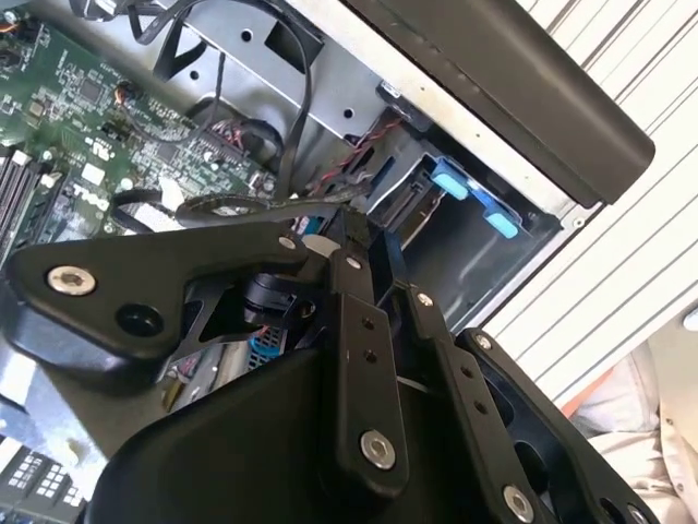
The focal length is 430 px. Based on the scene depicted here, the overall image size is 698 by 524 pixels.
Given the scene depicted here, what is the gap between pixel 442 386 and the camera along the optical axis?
3.52 inches

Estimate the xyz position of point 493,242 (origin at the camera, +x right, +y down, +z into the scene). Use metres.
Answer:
(0.078, -0.010, 0.231)

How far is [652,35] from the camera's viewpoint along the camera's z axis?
0.303 metres

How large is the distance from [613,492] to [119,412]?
91mm

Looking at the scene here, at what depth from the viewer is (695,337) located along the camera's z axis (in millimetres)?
1294

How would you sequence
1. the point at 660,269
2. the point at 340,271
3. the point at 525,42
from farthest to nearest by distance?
the point at 660,269 → the point at 525,42 → the point at 340,271

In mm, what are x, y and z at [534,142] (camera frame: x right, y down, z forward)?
(72, -46, 165)

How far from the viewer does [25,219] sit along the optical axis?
11.74 inches

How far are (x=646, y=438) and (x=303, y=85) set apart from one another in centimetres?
80.1

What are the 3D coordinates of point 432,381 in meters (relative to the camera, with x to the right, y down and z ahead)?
(0.018, 0.026, 0.094)

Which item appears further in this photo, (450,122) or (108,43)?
(108,43)

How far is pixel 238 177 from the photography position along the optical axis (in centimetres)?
31.6

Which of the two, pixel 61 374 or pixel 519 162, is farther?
pixel 519 162

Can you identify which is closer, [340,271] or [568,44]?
[340,271]

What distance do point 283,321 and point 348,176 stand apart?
149mm

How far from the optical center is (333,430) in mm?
65

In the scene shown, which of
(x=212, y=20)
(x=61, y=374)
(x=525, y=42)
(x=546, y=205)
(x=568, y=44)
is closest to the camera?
(x=61, y=374)

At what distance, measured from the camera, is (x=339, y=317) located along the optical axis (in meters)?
0.090

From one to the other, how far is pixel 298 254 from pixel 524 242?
5.28 inches

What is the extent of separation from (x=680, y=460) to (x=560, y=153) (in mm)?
781

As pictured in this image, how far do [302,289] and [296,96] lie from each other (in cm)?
14.3

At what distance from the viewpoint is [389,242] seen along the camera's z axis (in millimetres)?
151

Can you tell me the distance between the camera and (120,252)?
0.255ft
